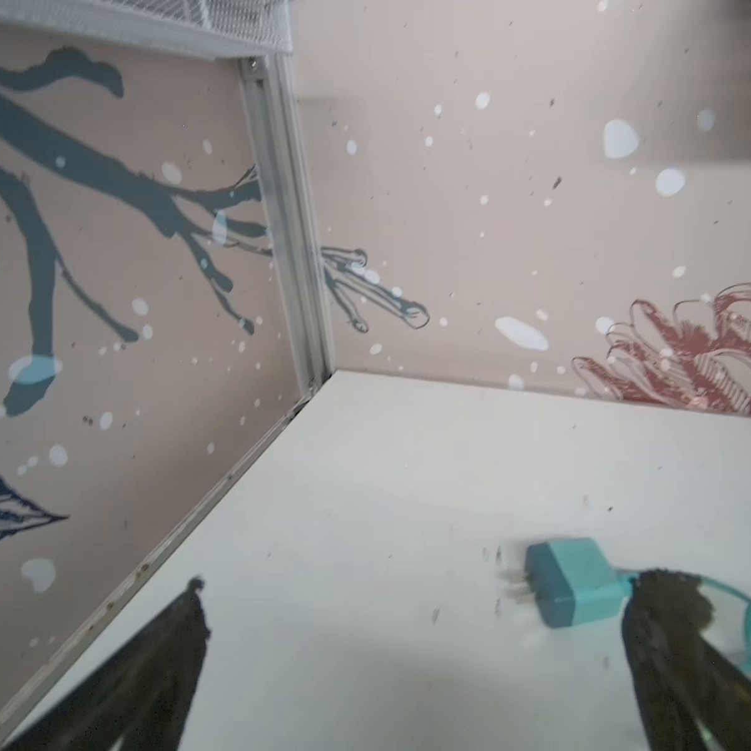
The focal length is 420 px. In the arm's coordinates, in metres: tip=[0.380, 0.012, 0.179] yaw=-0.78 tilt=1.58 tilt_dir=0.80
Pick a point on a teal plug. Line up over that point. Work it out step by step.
Teal plug: pixel (571, 583)
Going straight down, the gripper lands: below the picture
Error right in the picture ≈ 0.090 m
Error up in the picture ≈ 0.108 m
Picture right, in the arm's axes = (cos(yaw), sin(yaw)) = (cos(-0.78), sin(-0.78)) = (0.711, -0.703)
Picture up, in the arm's axes = (-sin(yaw), cos(yaw)) = (0.703, 0.711)
Move = error right · picture right + error up · picture up = 0.090 · (0.711, -0.703) + 0.108 · (0.703, 0.711) = (0.140, 0.014) m
New position = tip + move = (0.380, 0.012) + (0.140, 0.014) = (0.520, 0.026) m
Length of the move = √(0.140² + 0.014²) = 0.141 m
Already lined up (within 0.02 m)? 0.141 ≥ 0.02, so no
